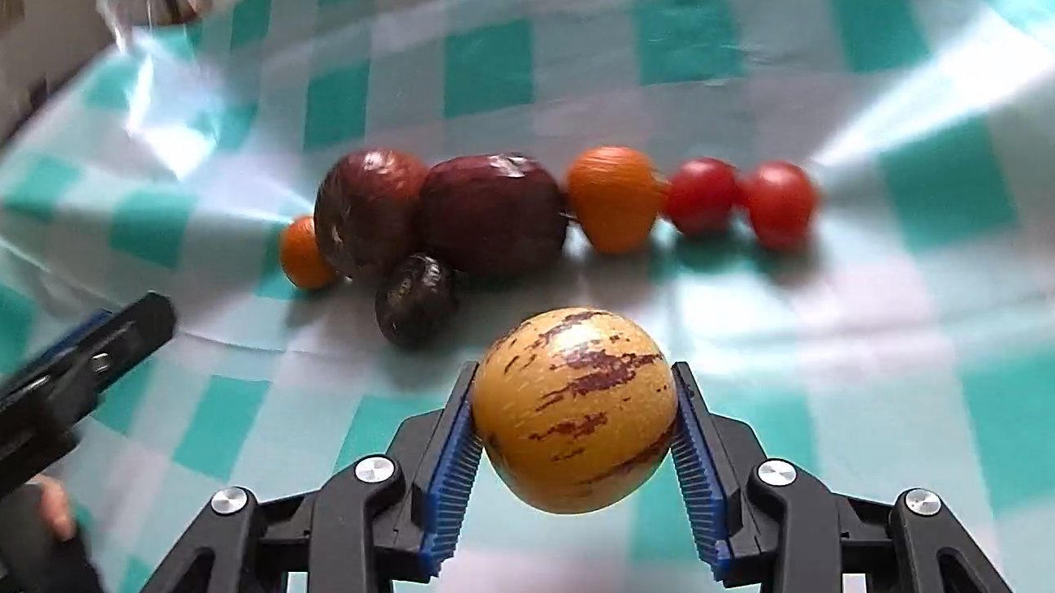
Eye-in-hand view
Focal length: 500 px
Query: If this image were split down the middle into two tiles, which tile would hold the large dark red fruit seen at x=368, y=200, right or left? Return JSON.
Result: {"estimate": "left"}
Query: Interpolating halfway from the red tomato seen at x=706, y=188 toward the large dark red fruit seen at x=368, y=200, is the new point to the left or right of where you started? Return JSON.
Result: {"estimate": "left"}
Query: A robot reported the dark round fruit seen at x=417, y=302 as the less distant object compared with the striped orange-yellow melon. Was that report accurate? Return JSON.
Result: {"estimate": "no"}
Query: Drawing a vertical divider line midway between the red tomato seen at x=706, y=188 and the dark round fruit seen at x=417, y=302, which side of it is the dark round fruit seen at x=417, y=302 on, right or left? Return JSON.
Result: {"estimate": "left"}
